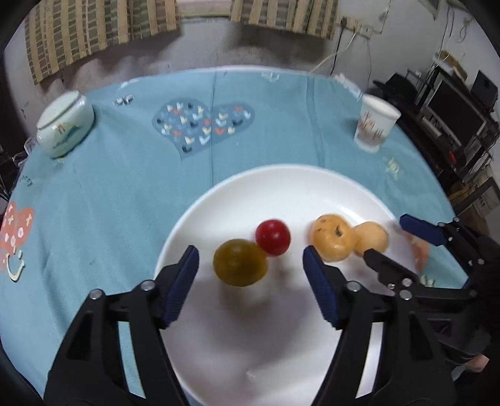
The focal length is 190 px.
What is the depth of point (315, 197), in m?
0.196
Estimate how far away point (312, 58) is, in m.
0.756
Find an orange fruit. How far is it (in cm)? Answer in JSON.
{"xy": [333, 237], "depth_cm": 15.3}
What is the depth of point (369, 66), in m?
0.769
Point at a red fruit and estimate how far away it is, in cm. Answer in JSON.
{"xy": [272, 237], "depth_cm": 15.3}
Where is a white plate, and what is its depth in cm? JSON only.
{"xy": [281, 359], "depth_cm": 11.7}
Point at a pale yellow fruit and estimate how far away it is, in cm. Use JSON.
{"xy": [372, 238], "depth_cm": 15.7}
